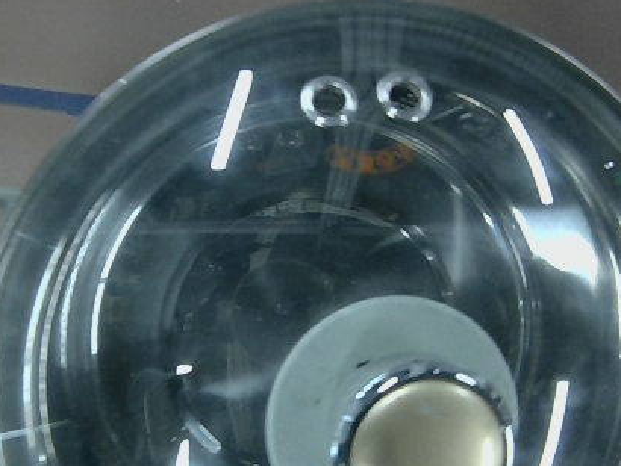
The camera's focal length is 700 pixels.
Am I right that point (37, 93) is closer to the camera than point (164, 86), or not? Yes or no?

No

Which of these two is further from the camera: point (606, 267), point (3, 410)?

Checking point (606, 267) against point (3, 410), the farther from the camera turns out to be point (606, 267).

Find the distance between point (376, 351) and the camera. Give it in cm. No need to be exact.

The distance from the camera to point (376, 351) is 19 centimetres.

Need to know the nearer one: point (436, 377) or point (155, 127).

Between point (436, 377) and point (155, 127), the one more in the foreground is point (436, 377).

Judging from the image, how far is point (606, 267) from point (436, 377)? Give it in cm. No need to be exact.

A straight line from point (606, 267) to point (436, 377) would be 12 centimetres long.

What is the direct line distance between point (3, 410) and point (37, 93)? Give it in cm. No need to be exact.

From point (3, 410) to point (37, 93) it is 18 centimetres.

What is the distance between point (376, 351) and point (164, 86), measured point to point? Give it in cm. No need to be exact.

A string stretched from point (376, 351) to point (164, 86) would measure 11 centimetres.

